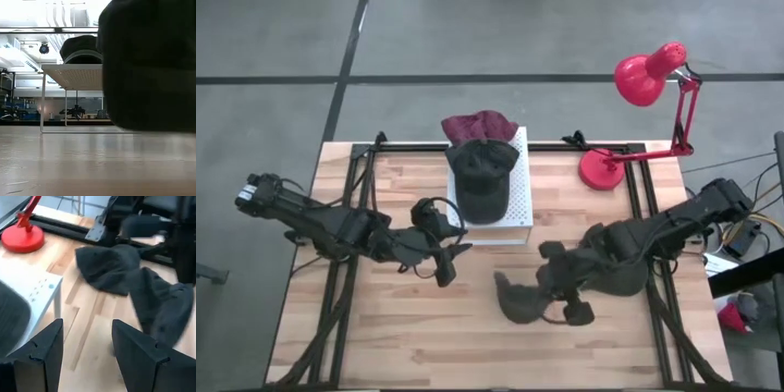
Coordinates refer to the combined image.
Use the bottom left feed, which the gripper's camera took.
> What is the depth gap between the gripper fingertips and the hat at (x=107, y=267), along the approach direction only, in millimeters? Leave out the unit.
423
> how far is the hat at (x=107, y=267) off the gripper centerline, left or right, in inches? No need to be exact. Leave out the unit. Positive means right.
4
